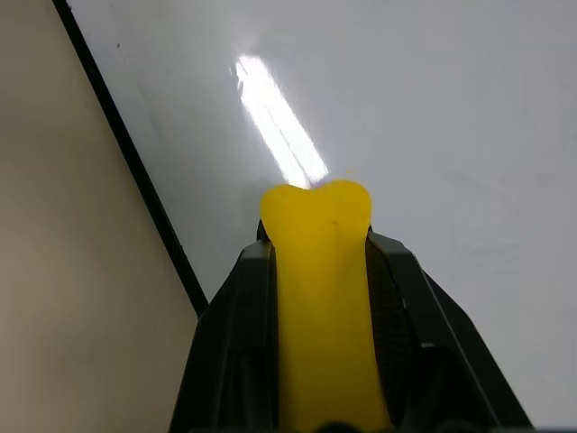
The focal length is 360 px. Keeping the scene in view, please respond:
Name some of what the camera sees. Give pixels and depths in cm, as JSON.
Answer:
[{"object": "eraser", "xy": [323, 297], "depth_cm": 8.5}]

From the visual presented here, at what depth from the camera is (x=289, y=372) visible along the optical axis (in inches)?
3.05

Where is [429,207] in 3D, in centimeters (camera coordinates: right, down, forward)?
(4.9, -0.3, 11.9)

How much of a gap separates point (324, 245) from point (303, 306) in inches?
0.65

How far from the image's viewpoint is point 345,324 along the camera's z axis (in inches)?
3.26

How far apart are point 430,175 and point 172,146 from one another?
0.087 metres

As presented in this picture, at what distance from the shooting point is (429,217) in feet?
0.390

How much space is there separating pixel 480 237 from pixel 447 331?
6.8 centimetres

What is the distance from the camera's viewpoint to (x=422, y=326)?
0.063 meters

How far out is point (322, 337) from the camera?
81 mm

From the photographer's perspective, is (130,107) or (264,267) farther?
(130,107)

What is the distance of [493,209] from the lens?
4.75 inches

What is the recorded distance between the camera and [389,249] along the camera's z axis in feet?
0.269

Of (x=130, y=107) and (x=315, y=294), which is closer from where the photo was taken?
(x=315, y=294)

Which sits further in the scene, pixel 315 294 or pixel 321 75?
pixel 321 75

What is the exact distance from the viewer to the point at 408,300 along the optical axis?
0.067m

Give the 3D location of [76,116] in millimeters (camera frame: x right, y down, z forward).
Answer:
(-69, -33, 117)

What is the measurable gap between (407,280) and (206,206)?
0.068 meters
